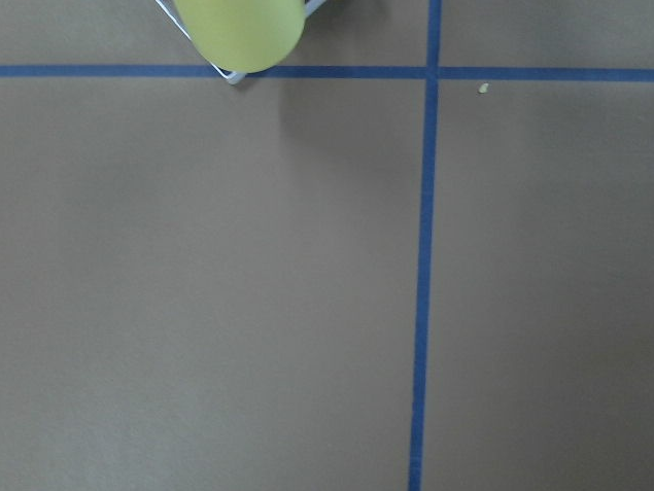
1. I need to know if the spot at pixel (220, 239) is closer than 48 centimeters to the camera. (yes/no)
Yes.
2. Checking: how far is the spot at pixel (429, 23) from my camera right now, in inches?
Approx. 14.5 inches.
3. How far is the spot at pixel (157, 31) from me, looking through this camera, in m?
Approx. 0.380 meters.
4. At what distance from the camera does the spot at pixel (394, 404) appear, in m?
Approx. 0.375 meters.
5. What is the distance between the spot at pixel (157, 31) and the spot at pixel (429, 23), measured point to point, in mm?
Approx. 214 millimeters.
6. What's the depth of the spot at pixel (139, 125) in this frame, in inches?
Approx. 15.0 inches.
